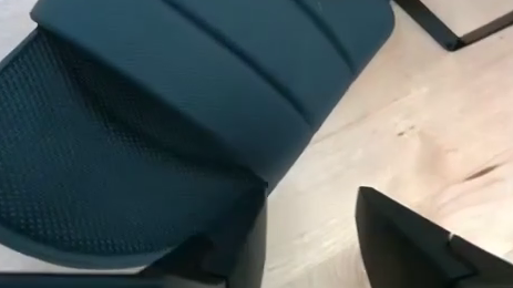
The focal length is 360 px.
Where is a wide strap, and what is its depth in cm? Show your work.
Pixel: (96, 9)
Endpoints: (155, 97), (202, 29)
Span in pixels = √((202 - 155)² + (97 - 29)²) = 83 px
Real span ≈ 2.1 cm
Distance = focal length · real span / span in pixels = 360 · 2.1 / 83 = 9.1 cm
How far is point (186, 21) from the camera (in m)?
0.093
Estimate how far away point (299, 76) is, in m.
0.101
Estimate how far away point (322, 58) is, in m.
0.104
